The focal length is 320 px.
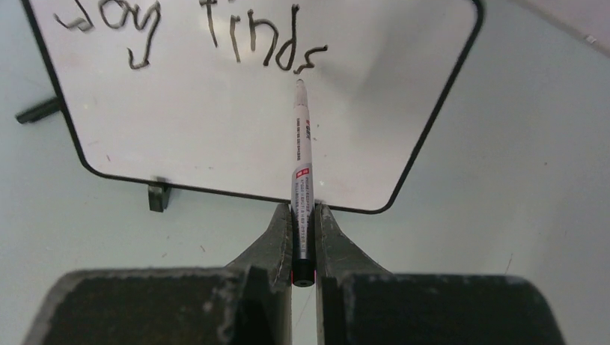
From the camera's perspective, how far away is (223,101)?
252 millimetres

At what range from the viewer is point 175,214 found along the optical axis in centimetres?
32.6

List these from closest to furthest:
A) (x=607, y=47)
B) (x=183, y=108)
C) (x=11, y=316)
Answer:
(x=183, y=108)
(x=11, y=316)
(x=607, y=47)

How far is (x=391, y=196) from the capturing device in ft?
1.013

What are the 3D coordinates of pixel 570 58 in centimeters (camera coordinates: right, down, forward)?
(34.8, -14.9, 41.5)

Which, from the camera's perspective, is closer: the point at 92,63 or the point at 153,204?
the point at 92,63

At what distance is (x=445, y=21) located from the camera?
0.209 m

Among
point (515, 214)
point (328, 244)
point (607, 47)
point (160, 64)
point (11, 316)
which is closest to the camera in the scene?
point (328, 244)

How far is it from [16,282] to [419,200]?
0.408 metres

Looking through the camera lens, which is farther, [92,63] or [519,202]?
[519,202]

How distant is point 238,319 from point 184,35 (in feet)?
0.765

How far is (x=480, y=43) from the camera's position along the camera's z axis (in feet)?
1.326

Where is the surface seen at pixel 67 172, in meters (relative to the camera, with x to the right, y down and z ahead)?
(-0.239, 0.000, 0.322)

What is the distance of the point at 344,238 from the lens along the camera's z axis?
10.0 centimetres

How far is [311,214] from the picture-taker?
12.3 centimetres

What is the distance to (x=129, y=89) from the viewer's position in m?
0.250

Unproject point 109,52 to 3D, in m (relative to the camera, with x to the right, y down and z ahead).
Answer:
(-0.142, -0.087, 0.233)

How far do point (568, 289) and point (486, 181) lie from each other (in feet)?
0.491

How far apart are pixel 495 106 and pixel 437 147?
96 mm

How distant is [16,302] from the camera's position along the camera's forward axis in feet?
0.971

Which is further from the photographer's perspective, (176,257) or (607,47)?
(607,47)

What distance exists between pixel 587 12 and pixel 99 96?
1.895ft

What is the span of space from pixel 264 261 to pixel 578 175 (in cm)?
45.9
